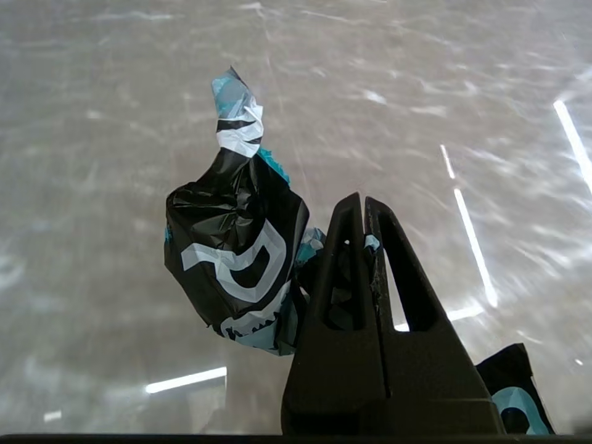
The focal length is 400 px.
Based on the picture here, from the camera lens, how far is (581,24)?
332mm

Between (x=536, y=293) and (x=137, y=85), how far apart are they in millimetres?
286

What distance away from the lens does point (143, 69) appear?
273 mm

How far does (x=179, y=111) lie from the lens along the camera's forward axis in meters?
0.26

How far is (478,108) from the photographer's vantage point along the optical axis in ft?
0.95

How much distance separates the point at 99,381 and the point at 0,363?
0.05m

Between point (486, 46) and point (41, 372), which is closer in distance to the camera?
point (41, 372)

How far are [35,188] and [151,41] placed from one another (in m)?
0.12

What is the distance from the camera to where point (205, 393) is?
206mm

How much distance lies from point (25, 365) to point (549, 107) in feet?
1.23

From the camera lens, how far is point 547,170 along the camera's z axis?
0.904 feet

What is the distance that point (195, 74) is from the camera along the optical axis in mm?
276

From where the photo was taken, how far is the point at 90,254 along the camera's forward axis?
226 millimetres

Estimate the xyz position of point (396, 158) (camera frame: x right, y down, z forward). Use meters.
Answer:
(0.067, -0.042, 0.267)

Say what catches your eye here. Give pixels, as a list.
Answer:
- black wrapper (235, 258)

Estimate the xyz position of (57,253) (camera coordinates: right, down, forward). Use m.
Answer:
(-0.127, 0.017, 0.225)
